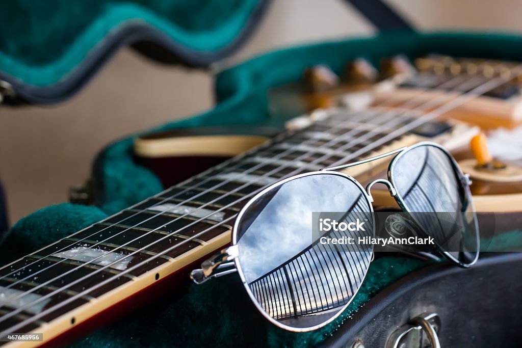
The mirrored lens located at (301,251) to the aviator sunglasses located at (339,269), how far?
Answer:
The distance of the mirrored lens located at (301,251) from the aviator sunglasses located at (339,269) is about 17 millimetres.
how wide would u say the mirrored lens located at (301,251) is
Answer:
The estimated width of the mirrored lens located at (301,251) is 58 millimetres.
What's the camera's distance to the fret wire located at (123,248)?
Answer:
The distance from the camera to the fret wire located at (123,248) comes out to 306 millimetres.
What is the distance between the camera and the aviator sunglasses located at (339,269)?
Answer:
The aviator sunglasses located at (339,269) have a depth from the camera of 314 millimetres.
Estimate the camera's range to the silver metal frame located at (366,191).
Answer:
Along the camera's viewing axis, the silver metal frame located at (366,191) is 331 millimetres out.
